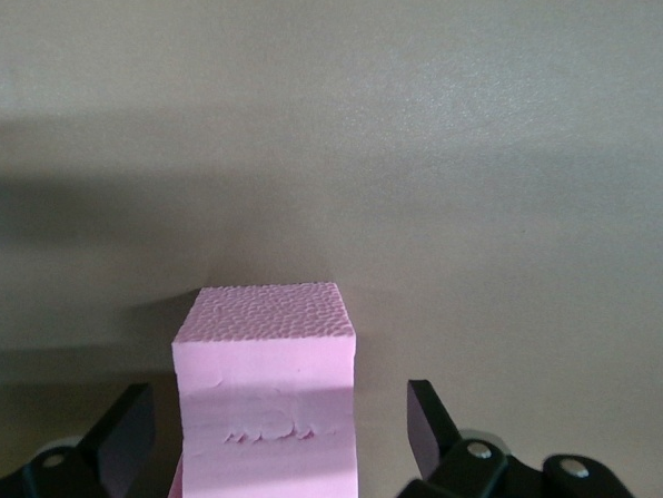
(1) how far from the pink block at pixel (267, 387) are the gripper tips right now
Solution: Around 1.2 inches to the pink block at pixel (267, 387).
